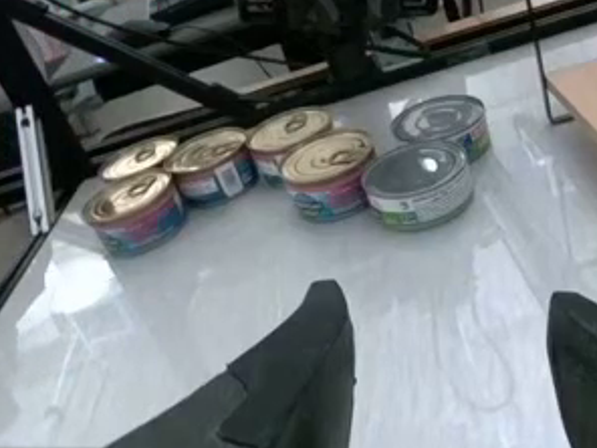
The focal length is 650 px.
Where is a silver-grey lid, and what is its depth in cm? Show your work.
Pixel: (420, 166)
Opposite edges: (364, 185), (463, 152)
Size in pixels = √((463 − 364)² + (185 − 152)²) = 104 px
Actual size ≈ 8.3 cm
Depth = focal length × actual size ÷ size in pixels = 650 × 8.3 ÷ 104 = 51.9 cm
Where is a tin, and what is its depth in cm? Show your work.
Pixel: (323, 170)
Opposite edges: (292, 195), (369, 160)
Size in pixels = √((369 − 292)² + (195 − 160)²) = 85 px
Actual size ≈ 7.0 cm
Depth = focal length × actual size ÷ size in pixels = 650 × 7.0 ÷ 85 = 53.5 cm
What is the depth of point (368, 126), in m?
0.69
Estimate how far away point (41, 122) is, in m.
0.71
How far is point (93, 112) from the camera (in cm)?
84.3
